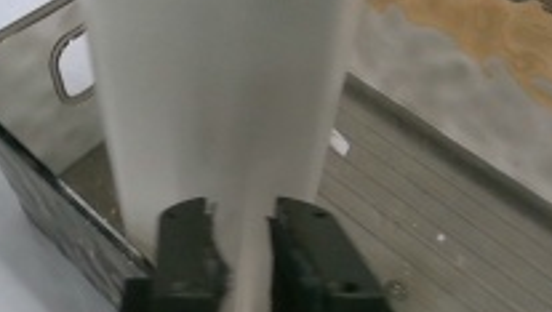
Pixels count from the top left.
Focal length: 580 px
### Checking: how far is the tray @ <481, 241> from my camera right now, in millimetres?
229 mm

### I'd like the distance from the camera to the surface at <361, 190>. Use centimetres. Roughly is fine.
24 cm

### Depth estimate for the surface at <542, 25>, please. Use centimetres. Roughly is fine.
20 cm

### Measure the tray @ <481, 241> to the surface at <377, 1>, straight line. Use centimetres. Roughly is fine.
10 cm

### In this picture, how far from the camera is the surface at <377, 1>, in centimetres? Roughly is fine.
24 cm

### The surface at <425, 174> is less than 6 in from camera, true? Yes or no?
no

